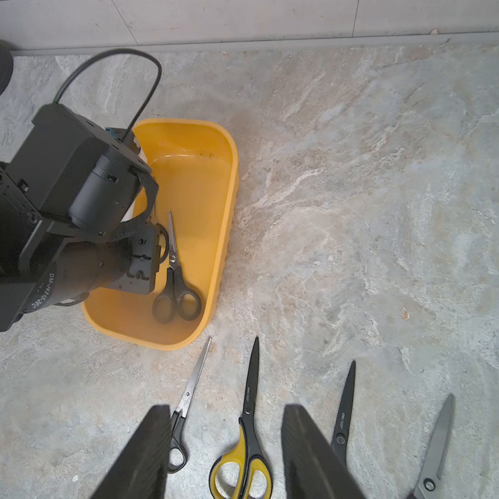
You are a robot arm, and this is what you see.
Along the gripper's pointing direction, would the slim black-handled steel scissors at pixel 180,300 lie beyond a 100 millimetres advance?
Yes.
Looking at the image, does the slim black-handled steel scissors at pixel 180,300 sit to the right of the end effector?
No.
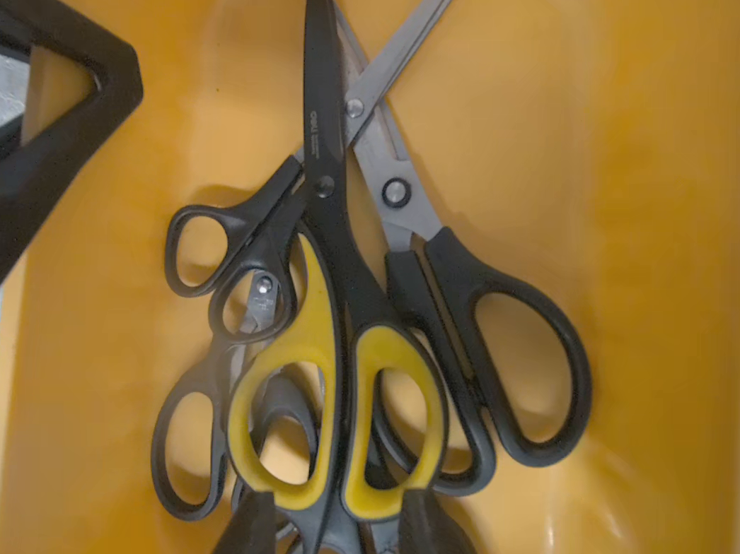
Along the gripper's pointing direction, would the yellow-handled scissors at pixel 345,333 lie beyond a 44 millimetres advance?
Yes.
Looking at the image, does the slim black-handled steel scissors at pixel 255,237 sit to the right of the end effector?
No.
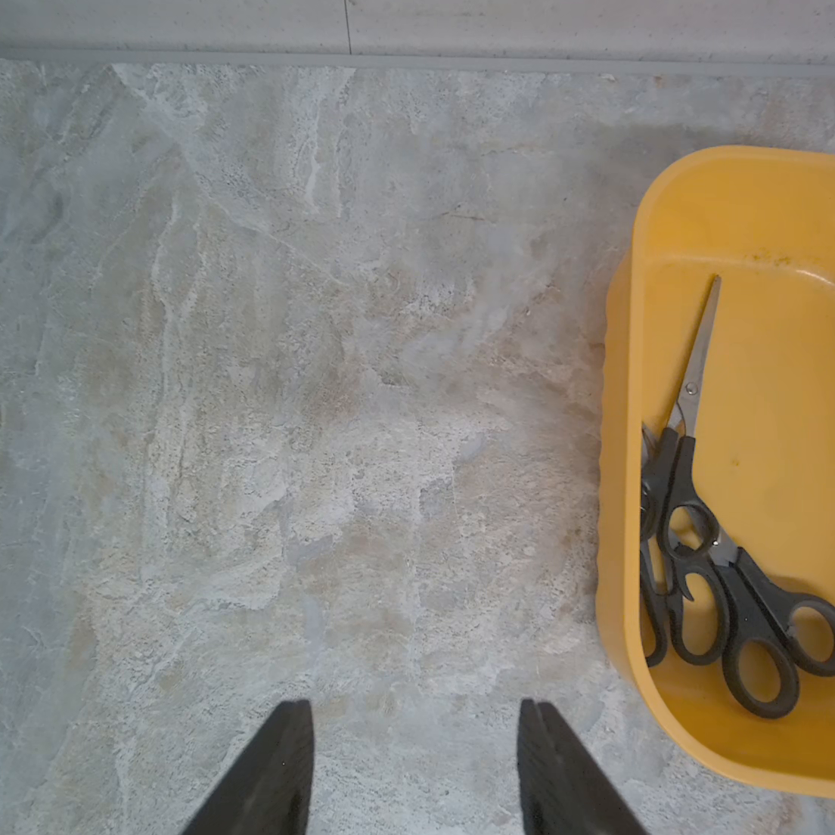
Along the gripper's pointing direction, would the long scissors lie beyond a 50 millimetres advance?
Yes.
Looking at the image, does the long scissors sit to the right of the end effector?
Yes.
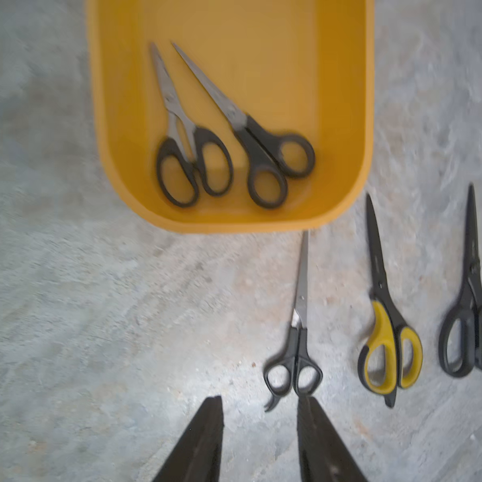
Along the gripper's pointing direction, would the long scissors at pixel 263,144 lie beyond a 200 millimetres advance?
No.
